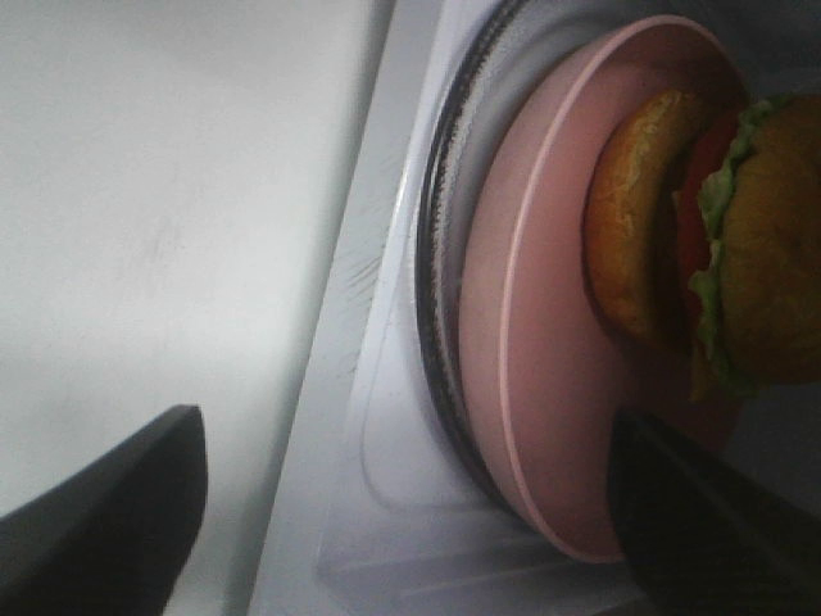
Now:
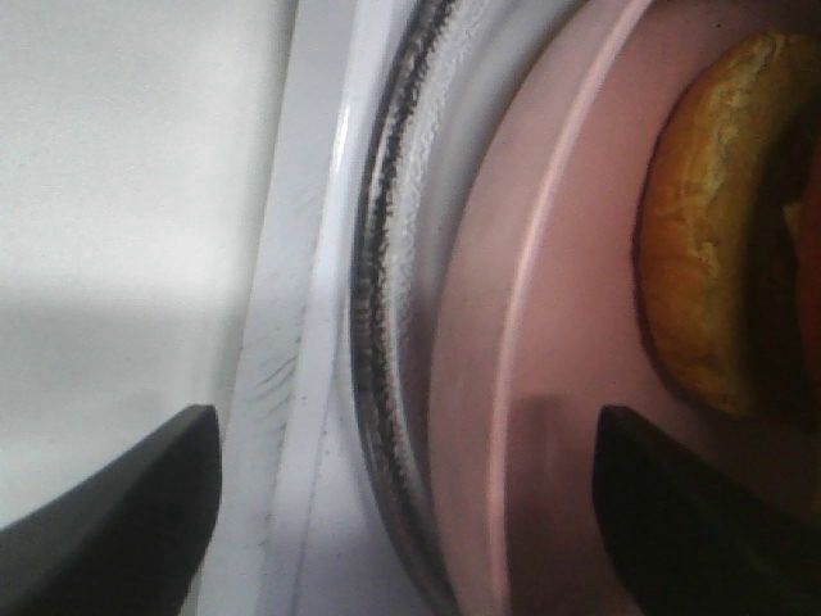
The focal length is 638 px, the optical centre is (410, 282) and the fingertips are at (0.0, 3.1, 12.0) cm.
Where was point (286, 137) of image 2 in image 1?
[376, 116]
